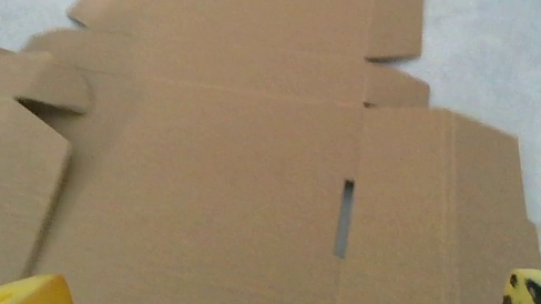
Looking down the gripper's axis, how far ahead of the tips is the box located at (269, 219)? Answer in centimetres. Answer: 8.9 cm
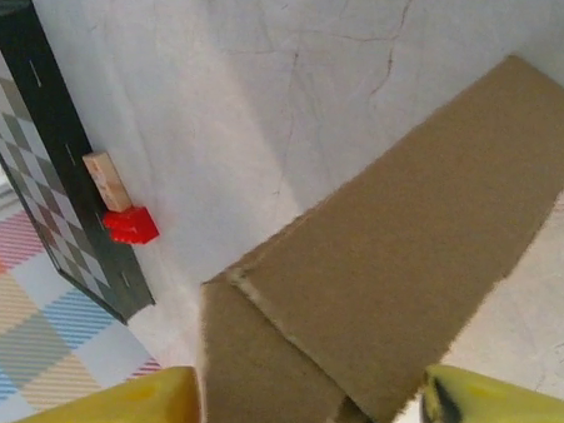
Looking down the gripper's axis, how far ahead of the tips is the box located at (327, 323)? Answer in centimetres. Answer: 0.6 cm
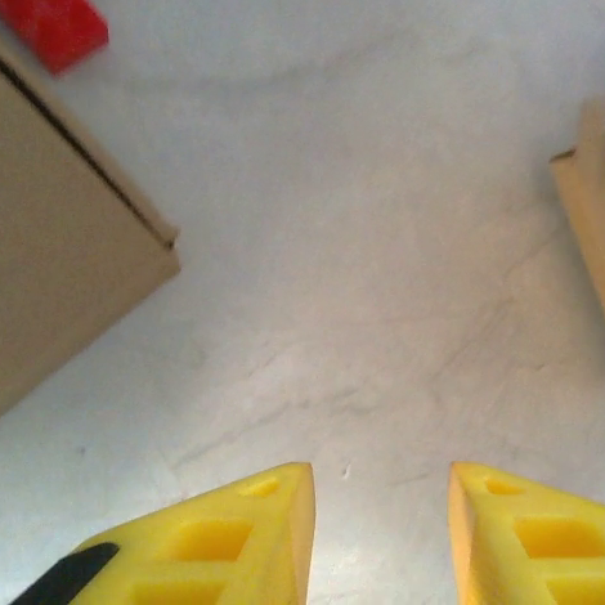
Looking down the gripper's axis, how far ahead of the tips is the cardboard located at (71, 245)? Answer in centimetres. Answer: 11.8 cm
